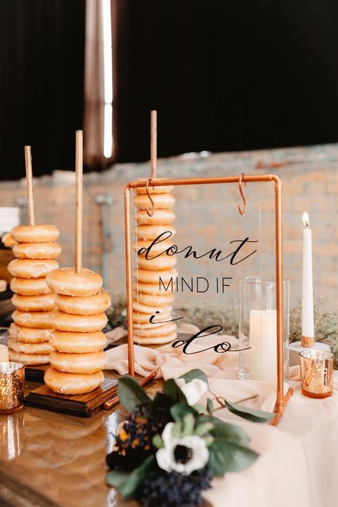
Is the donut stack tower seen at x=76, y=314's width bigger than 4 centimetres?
yes
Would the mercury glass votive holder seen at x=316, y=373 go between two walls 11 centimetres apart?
yes
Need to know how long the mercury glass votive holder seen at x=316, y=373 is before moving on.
8 centimetres
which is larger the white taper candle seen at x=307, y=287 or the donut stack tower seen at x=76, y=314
the donut stack tower
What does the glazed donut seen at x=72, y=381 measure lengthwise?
9 centimetres
